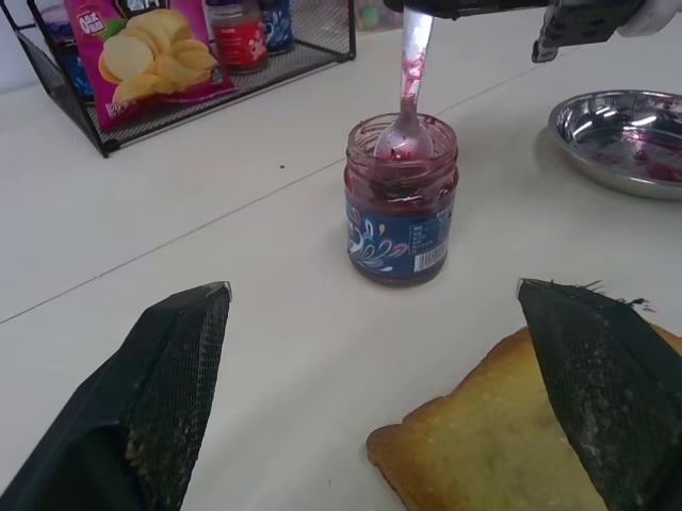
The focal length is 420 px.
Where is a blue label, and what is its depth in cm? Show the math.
Location: (399, 247)
Opposite edges: (349, 238), (446, 241)
Apparent size = √((446 - 349)² + (241 - 238)²) = 97 px
Physical size ≈ 5.1 cm
Distance = focal length · physical size / apparent size = 420 · 5.1 / 97 = 22.1 cm
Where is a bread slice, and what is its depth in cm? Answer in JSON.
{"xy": [486, 447], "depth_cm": 14.9}
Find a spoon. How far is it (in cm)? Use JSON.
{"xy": [406, 138], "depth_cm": 19.6}
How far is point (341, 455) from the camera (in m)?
0.17
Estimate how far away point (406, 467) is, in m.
0.15
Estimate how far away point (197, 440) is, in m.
0.08
